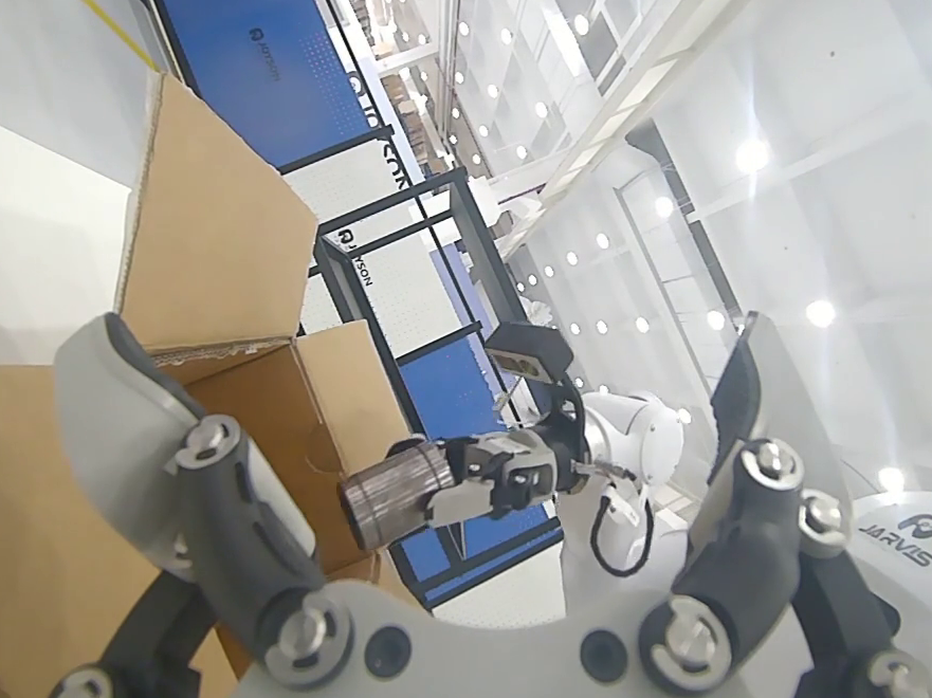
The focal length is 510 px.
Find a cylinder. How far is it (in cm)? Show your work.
Pixel: (387, 498)
Opposite edges: (349, 521), (449, 468)
Span in pixels = √((449 − 349)² + (521 − 468)²) = 113 px
Actual span ≈ 7.2 cm
Depth = focal length × actual span ÷ span in pixels = 510 × 7.2 ÷ 113 = 32.5 cm
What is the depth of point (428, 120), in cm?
630.7
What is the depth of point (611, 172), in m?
6.806
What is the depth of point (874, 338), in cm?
463.0
